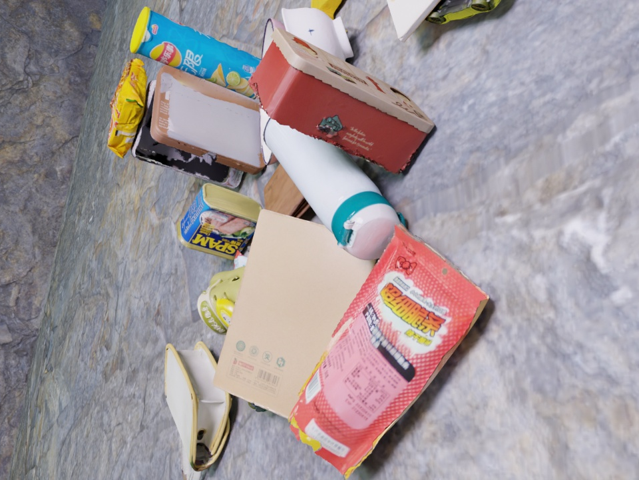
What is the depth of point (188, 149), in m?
0.85
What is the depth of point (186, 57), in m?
0.94
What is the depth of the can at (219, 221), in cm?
88.1
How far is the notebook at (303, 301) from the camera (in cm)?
65.4
